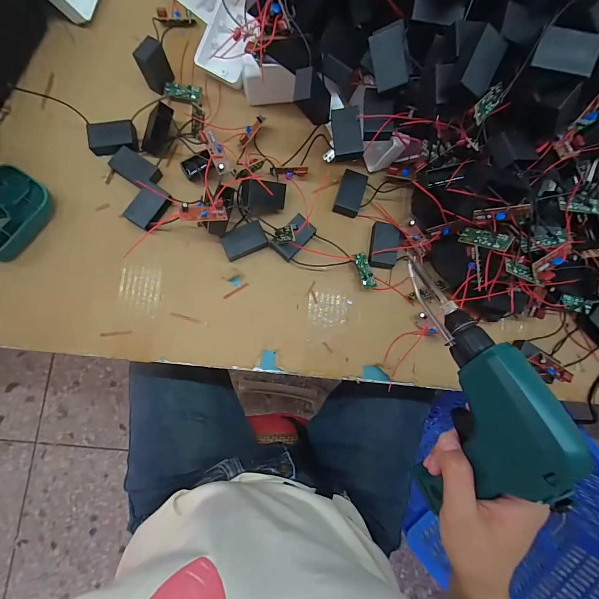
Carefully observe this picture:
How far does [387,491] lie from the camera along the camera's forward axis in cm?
48.9

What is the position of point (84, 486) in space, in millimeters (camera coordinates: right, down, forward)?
(-661, 573, 1005)

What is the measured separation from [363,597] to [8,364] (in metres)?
1.256

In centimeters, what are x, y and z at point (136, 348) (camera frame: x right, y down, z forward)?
(-17.5, 5.2, 35.1)

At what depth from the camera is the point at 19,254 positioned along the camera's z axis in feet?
1.145

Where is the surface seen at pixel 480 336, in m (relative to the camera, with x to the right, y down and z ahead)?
(0.131, 0.027, 0.236)

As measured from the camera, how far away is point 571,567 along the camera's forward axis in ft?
3.310

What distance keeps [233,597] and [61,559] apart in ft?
3.887

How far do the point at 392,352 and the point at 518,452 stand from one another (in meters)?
0.172

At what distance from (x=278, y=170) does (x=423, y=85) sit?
0.167 meters

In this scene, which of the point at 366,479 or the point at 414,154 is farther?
the point at 366,479

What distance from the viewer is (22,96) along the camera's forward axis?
1.241 ft

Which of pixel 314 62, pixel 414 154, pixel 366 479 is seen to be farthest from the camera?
pixel 366 479

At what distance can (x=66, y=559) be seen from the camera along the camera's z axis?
38.48 inches

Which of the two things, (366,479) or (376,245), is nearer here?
(376,245)

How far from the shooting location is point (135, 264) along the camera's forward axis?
36.3 centimetres

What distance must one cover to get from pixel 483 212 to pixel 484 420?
18.8 cm

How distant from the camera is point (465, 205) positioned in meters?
0.317

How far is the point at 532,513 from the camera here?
0.229 meters

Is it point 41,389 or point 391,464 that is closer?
point 391,464

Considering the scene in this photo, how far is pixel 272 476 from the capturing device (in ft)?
1.334

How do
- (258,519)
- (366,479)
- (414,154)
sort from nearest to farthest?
(258,519) → (414,154) → (366,479)

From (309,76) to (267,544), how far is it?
39.4cm
